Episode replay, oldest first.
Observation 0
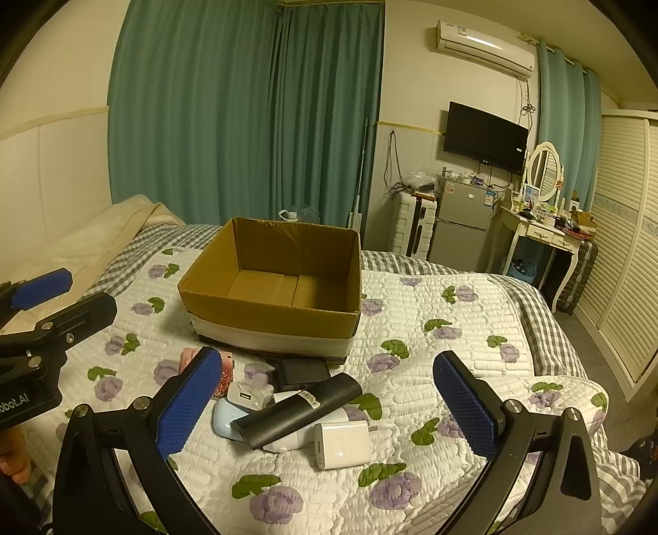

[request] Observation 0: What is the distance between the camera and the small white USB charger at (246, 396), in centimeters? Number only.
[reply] 23.2
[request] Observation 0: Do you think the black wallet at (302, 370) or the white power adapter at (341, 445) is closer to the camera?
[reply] white power adapter
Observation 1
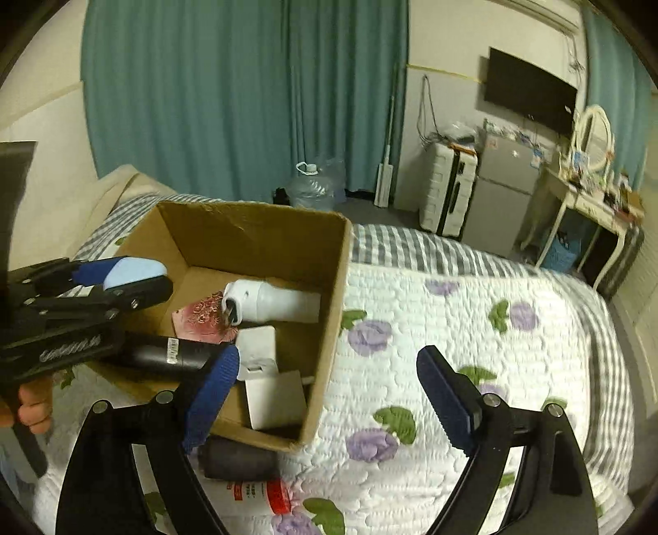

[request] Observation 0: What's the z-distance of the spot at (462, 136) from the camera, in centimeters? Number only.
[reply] 155.3
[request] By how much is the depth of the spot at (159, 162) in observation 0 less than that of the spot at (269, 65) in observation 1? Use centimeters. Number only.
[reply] 32.1
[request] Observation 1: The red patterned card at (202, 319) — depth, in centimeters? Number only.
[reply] 25.0
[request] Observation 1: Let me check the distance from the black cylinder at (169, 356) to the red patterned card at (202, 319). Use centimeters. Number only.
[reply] 7.1
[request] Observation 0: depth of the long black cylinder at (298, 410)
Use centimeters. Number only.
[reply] 22.9
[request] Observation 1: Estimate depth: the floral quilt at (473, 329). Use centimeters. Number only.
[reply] 25.0
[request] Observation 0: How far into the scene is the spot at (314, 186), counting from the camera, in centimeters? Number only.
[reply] 215.6
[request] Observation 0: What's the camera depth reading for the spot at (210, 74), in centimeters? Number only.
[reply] 101.9
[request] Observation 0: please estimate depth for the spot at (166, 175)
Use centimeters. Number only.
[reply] 104.7
